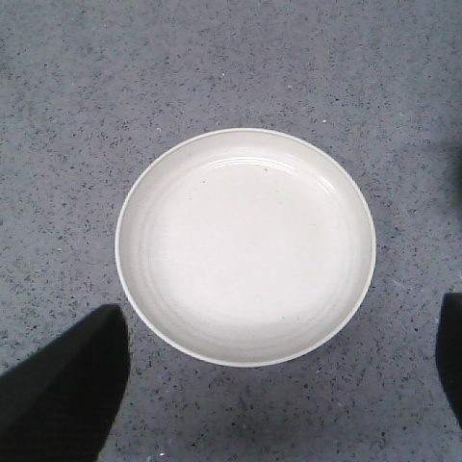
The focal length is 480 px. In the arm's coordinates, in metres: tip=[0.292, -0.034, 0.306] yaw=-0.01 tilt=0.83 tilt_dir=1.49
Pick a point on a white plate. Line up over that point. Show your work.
White plate: at (246, 238)
Where the gripper would land: (249, 401)
Gap right in the image ~ -0.006 m
Gap up in the image ~ 0.118 m
Image right, in the arm's axes = (cos(yaw), sin(yaw)) = (cos(-0.01), sin(-0.01)) = (1.000, -0.010)
Image up, in the arm's axes = (-sin(yaw), cos(yaw)) = (0.010, 1.000)
Move = gap right * image right + gap up * image up = -0.006 * (1.000, -0.010) + 0.118 * (0.010, 1.000) = (-0.005, 0.118) m
Target = tip + move = (0.292, -0.034) + (-0.005, 0.118) = (0.287, 0.084) m
Length of the move = sqrt((-0.005)**2 + 0.118**2) = 0.118 m
Lined up to begin with (within 0.02 m)? 0.118 >= 0.02, so no
